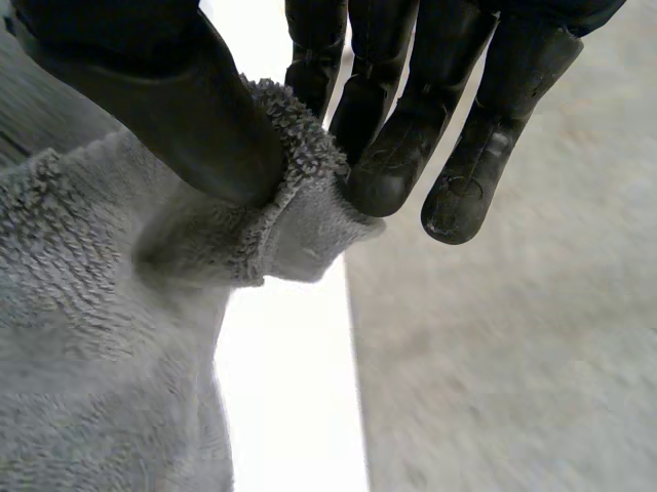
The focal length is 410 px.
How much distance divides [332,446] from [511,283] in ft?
1.14

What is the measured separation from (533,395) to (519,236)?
9.04 inches

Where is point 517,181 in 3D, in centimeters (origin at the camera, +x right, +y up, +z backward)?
(30.8, 9.7, -64.3)

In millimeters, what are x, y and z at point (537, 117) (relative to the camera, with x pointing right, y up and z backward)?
(352, 208, -665)

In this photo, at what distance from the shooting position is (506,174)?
0.65 m

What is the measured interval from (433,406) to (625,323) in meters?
0.28

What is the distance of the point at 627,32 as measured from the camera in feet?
2.15

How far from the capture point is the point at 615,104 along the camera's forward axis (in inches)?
24.70

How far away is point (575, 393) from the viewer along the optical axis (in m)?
0.53

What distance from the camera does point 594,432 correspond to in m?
0.51

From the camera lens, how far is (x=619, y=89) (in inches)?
24.89

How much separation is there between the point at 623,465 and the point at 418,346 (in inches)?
11.07

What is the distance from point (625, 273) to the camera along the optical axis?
21.79 inches

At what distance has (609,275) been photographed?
1.834ft

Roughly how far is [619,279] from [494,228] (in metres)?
0.18

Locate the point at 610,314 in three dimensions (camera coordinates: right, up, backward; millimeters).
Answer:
(388, -98, -545)

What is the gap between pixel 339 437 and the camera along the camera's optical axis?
524 millimetres

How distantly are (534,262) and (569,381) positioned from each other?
16.9 cm
